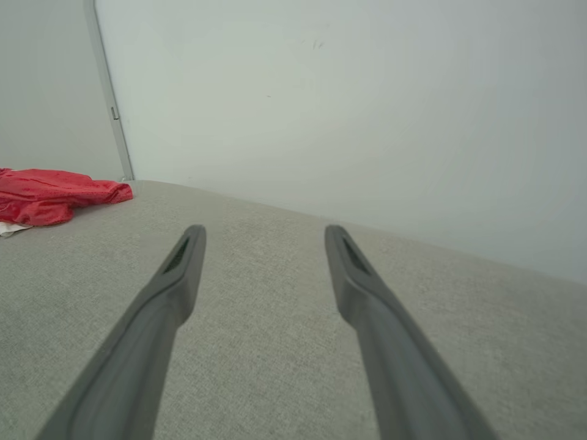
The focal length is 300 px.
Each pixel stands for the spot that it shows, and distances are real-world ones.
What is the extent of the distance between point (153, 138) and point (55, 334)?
2.333 feet

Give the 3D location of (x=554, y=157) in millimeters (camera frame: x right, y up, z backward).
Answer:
(377, 91, -453)

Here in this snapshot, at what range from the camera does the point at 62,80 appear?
27.41 inches

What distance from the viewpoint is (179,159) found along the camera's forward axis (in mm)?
812

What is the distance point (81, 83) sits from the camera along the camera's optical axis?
74.0 cm

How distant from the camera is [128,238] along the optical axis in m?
0.380

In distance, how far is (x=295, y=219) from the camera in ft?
1.508

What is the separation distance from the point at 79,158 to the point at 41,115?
0.144m

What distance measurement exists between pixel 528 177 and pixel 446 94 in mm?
177

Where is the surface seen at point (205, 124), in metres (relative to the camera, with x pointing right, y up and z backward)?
(-0.220, 0.241, -0.722)

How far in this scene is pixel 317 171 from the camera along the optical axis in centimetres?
63.1

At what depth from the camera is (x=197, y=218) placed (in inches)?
17.27

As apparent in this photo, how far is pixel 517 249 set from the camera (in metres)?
0.519

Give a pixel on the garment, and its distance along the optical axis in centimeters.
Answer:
(44, 198), 39.7 centimeters

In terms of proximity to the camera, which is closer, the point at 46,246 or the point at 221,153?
the point at 46,246

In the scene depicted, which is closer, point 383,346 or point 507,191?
point 383,346

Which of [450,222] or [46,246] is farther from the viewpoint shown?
[450,222]

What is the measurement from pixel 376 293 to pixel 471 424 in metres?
0.032
